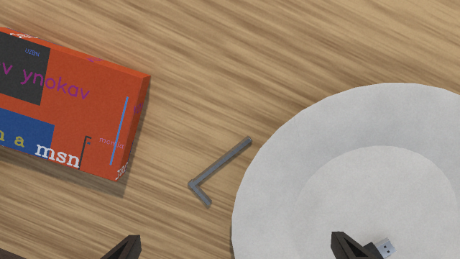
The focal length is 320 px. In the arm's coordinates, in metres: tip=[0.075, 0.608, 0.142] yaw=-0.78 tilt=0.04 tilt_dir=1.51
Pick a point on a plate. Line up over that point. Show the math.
Plate: at (356, 177)
Going straight down, the gripper lands at: (237, 167)
Gap right in the image ≈ 0.093 m
Gap up in the image ≈ -0.008 m
Image right, in the arm's axes = (cos(yaw), sin(yaw)) = (cos(-0.78), sin(-0.78)) = (0.711, -0.703)
Image up, in the arm's axes = (-sin(yaw), cos(yaw)) = (0.703, 0.711)
Move = gap right * image right + gap up * image up = 0.093 * (0.711, -0.703) + (-0.008) * (0.703, 0.711) = (0.060, -0.071) m
Goal = tip + move = (0.075, 0.608) + (0.060, -0.071) = (0.135, 0.537) m
Distance to move = sqrt(0.060^2 + (-0.071)^2) = 0.093 m
Lined up to begin with (within 0.02 m)? 0.093 >= 0.02, so no
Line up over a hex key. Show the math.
Hex key: at (214, 167)
Going straight down, the gripper lands at: (237, 167)
Gap right in the image ≈ -0.018 m
Gap up in the image ≈ 0.002 m
Image right, in the arm's axes = (cos(yaw), sin(yaw)) = (cos(-0.78), sin(-0.78)) = (0.711, -0.703)
Image up, in the arm's axes = (-sin(yaw), cos(yaw)) = (0.703, 0.711)
Move = gap right * image right + gap up * image up = -0.018 * (0.711, -0.703) + 0.002 * (0.703, 0.711) = (-0.011, 0.014) m
Goal = tip + move = (0.075, 0.608) + (-0.011, 0.014) = (0.064, 0.622) m
Distance to move = sqrt((-0.011)^2 + 0.014^2) = 0.018 m
Lined up to begin with (within 0.02 m)? 0.018 < 0.02, so yes
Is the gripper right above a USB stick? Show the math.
USB stick: at (381, 248)
Going straight down, the gripper lands at: (237, 167)
Gap right in the image ≈ 0.115 m
Gap up in the image ≈ -0.066 m
Image right, in the arm's axes = (cos(yaw), sin(yaw)) = (cos(-0.78), sin(-0.78)) = (0.711, -0.703)
Image up, in the arm's axes = (-sin(yaw), cos(yaw)) = (0.703, 0.711)
Move = gap right * image right + gap up * image up = 0.115 * (0.711, -0.703) + (-0.066) * (0.703, 0.711) = (0.035, -0.128) m
Goal = tip + move = (0.075, 0.608) + (0.035, -0.128) = (0.110, 0.480) m
Distance to move = sqrt(0.035^2 + (-0.128)^2) = 0.133 m
Lined up (within 0.02 m)? 0.133 >= 0.02, so no
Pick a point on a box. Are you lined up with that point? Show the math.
Box: at (67, 105)
Going straight down, the gripper lands at: (237, 167)
Gap right in the image ≈ -0.121 m
Gap up in the image ≈ 0.056 m
Image right, in the arm's axes = (cos(yaw), sin(yaw)) = (cos(-0.78), sin(-0.78)) = (0.711, -0.703)
Image up, in the arm's axes = (-sin(yaw), cos(yaw)) = (0.703, 0.711)
Move = gap right * image right + gap up * image up = -0.121 * (0.711, -0.703) + 0.056 * (0.703, 0.711) = (-0.047, 0.125) m
Goal = tip + move = (0.075, 0.608) + (-0.047, 0.125) = (0.028, 0.733) m
Distance to move = sqrt((-0.047)^2 + 0.125^2) = 0.134 m
Lined up (within 0.02 m)? 0.134 >= 0.02, so no
